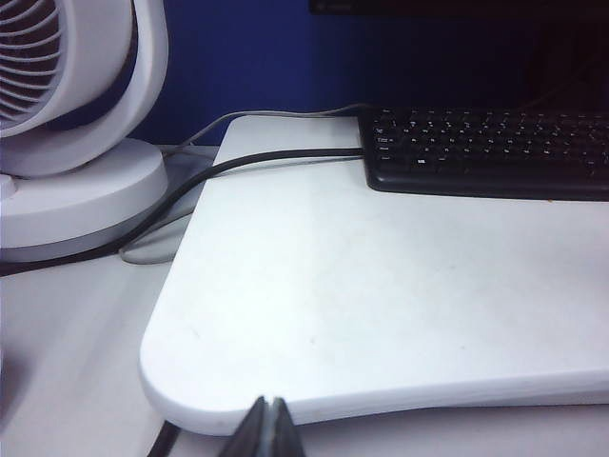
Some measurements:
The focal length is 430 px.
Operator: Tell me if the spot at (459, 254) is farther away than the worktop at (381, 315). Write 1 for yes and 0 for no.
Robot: 1
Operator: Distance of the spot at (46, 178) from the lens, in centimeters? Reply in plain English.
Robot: The camera sees the spot at (46, 178) at a depth of 40 centimeters.
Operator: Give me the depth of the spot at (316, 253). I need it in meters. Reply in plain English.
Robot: In this image, the depth of the spot at (316, 253) is roughly 0.30 meters.
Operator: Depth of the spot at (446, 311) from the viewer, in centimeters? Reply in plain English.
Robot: From the lens, the spot at (446, 311) is about 26 centimeters away.
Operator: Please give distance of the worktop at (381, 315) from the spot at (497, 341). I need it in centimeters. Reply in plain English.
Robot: In the real scene, the worktop at (381, 315) and the spot at (497, 341) are separated by 6 centimeters, point to point.
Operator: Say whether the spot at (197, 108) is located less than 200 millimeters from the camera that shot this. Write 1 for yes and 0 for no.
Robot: 0
